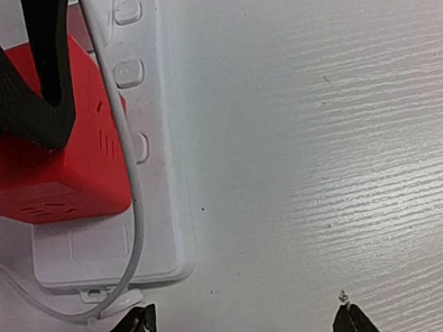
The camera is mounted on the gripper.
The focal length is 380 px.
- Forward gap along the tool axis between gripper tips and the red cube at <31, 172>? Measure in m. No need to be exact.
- Roughly 0.03 m.
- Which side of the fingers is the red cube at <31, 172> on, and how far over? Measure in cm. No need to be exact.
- Left by 7 cm.
